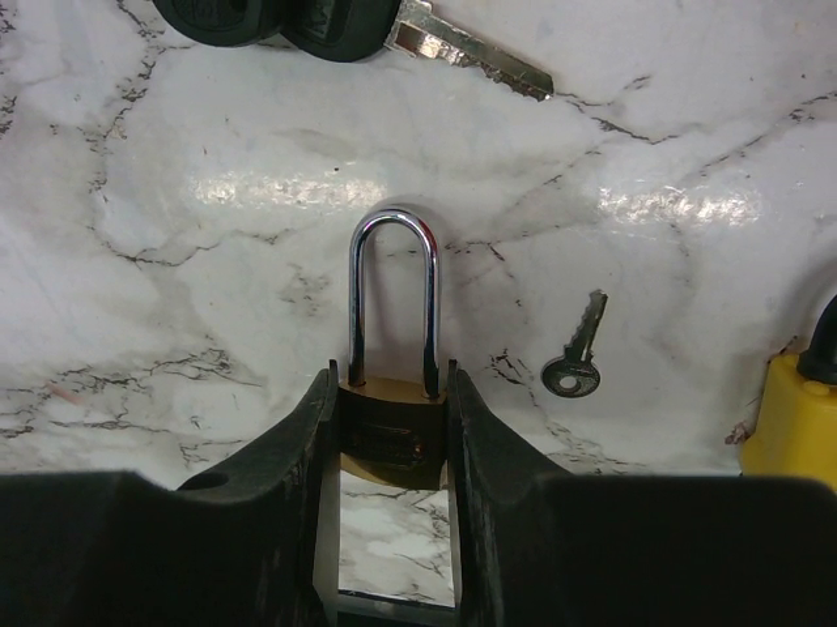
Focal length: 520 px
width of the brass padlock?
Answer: Best guess: 0.9 inches.
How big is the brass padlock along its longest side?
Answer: Best guess, 2.8 inches.
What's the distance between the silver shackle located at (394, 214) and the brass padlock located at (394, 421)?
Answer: approx 2.0 inches
